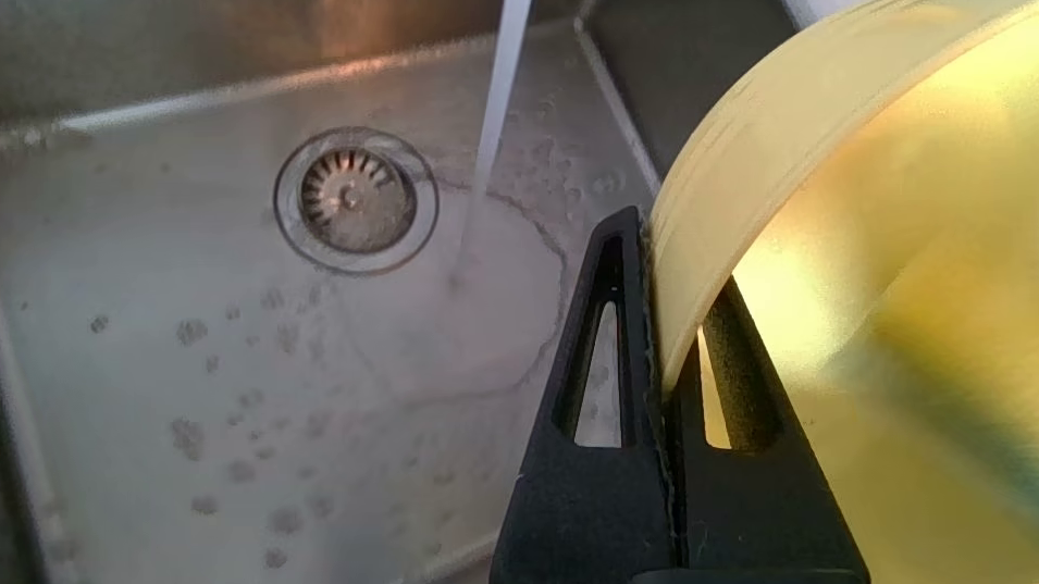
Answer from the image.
Suppose the wet yellow bowl at (967, 184) gets nudged to the left in the picture; would it end up more centred?
yes

If the drain were slid straight up to the top edge of the photo, would it still be in the right half?
no

To bring the drain to the middle of the view, should the viewport pan right or left?
left

